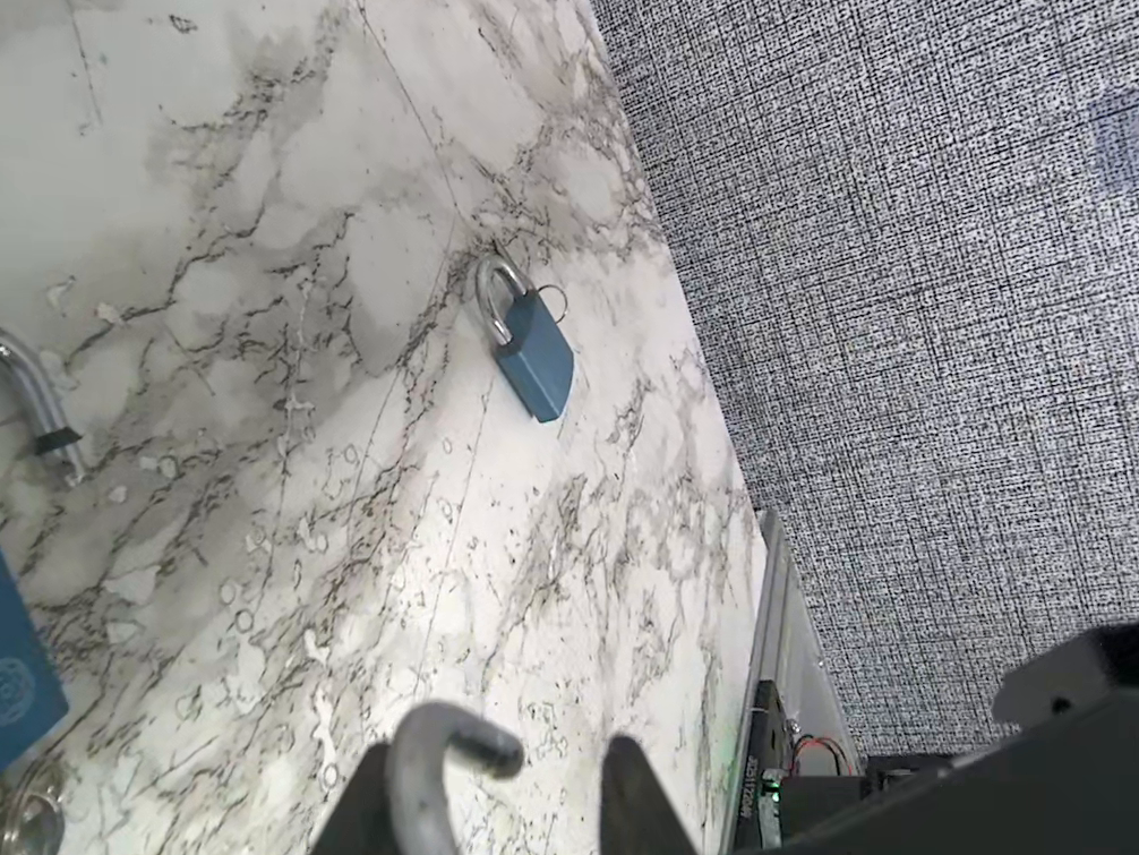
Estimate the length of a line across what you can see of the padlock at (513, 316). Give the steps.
Actual span ≈ 7.2 cm
Edge pixels: (481, 258), (563, 408)
Span in pixels = √((563 - 481)² + (408 - 258)²) = 171 px
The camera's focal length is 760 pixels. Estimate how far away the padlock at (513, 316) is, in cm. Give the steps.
Depth = focal length × actual span / span in pixels = 760 × 7.2 / 171 = 32.0 cm
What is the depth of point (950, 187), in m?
0.599
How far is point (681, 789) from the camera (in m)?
0.384
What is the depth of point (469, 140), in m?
0.360
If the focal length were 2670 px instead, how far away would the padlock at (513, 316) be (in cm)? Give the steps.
Depth = focal length × actual span / span in pixels = 2670 × 7.2 / 171 = 112.4 cm
